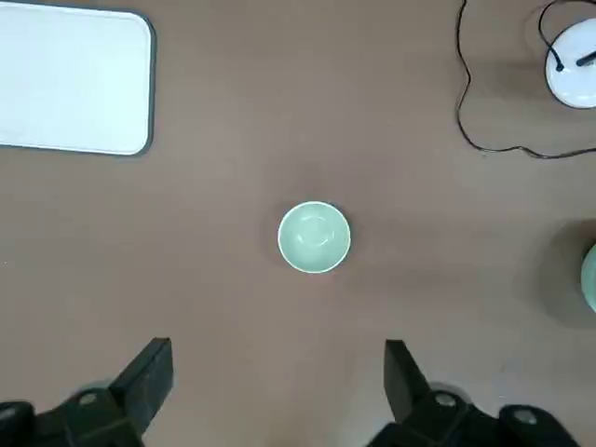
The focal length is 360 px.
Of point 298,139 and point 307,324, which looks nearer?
point 298,139

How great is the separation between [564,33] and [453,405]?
72.8 cm

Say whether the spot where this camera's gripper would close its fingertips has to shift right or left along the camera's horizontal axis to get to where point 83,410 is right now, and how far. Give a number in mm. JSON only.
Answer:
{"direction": "left", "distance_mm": 47}

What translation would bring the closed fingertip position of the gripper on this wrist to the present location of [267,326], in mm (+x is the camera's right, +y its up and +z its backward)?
(-51, -133, -522)

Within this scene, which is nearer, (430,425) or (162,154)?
(430,425)

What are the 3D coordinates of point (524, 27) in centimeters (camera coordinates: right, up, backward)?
(37.3, 33.4, -59.3)

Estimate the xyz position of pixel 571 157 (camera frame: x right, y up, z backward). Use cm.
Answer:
(46.9, 12.2, -61.8)

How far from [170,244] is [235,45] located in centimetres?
36.9

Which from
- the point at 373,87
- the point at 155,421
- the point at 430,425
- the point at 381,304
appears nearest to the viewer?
the point at 430,425

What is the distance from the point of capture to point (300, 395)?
2.276 feet

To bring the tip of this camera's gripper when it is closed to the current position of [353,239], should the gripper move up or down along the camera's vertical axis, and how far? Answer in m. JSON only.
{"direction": "up", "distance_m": 0.031}

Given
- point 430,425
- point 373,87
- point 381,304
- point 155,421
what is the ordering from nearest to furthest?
point 430,425 < point 373,87 < point 381,304 < point 155,421

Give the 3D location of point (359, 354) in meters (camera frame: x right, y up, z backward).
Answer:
(0.113, -0.236, -0.678)

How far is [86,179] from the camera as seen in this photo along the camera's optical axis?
654 mm

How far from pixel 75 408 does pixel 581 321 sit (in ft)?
2.661

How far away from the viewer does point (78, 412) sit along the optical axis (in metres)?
0.091

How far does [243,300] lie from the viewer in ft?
2.208

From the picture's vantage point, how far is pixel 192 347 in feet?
2.260

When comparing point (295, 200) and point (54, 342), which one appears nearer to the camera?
point (295, 200)

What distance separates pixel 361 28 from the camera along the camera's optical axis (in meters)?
0.603

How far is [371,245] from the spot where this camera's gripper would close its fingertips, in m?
0.514

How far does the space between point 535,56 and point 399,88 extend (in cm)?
22.8

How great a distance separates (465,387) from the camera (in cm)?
67.8

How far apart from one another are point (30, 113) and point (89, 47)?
0.524 ft

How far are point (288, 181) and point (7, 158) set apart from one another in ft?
1.688

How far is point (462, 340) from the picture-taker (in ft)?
2.188

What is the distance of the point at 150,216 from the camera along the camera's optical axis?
2.160 feet
